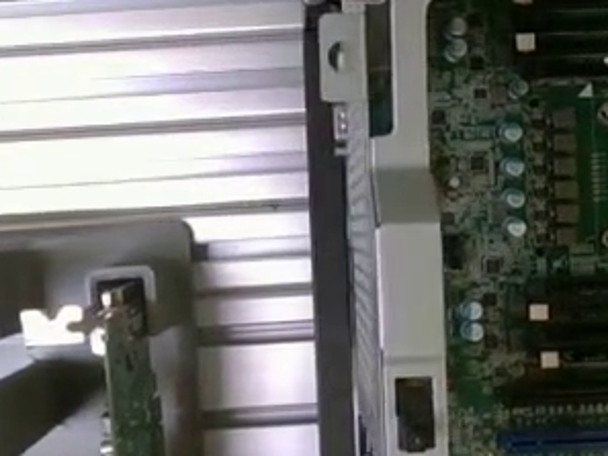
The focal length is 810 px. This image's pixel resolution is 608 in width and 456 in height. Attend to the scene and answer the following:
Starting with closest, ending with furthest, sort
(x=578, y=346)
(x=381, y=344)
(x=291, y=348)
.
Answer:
1. (x=381, y=344)
2. (x=578, y=346)
3. (x=291, y=348)

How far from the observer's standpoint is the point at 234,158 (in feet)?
1.245

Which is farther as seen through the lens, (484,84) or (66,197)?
(66,197)

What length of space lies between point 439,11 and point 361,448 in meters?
0.195

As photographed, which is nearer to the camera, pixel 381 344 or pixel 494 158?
pixel 381 344

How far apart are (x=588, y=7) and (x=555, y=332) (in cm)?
14.3

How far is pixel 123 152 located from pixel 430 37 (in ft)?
0.492

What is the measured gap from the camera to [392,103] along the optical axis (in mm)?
224

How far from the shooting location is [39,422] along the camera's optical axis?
0.341 meters

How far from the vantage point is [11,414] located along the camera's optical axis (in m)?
0.306

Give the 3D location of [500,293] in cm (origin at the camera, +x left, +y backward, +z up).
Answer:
(-8.7, -35.6, -2.9)

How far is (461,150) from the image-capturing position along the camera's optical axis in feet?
1.170

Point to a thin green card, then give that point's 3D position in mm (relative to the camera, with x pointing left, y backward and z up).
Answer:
[136,446], at (66, -318, -87)

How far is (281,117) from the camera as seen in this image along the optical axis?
0.379 metres

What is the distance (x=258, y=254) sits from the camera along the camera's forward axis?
37.9 centimetres

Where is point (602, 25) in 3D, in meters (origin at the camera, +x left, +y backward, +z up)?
(-0.132, -0.356, 0.089)

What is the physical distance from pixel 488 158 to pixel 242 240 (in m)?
0.118

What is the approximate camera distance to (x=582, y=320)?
1.155 ft
